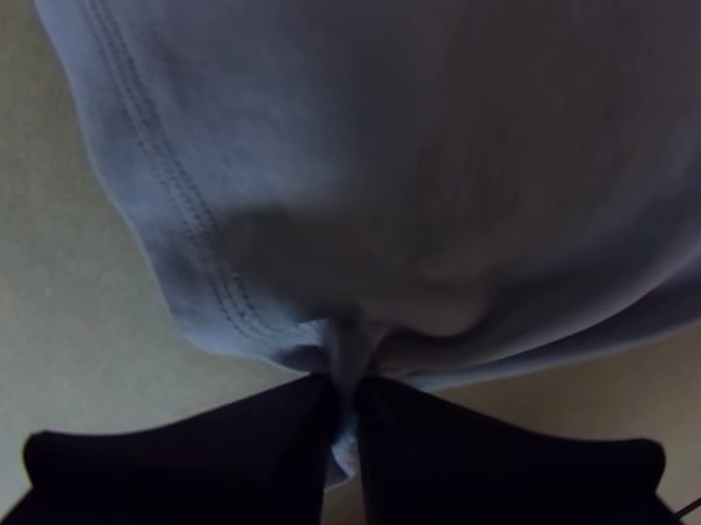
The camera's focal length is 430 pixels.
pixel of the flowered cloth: Not in the image.
line length the cloth at column 521, row 176 to the surface at column 435, row 100: 2.7 centimeters.
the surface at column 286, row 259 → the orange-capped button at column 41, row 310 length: Not in frame.
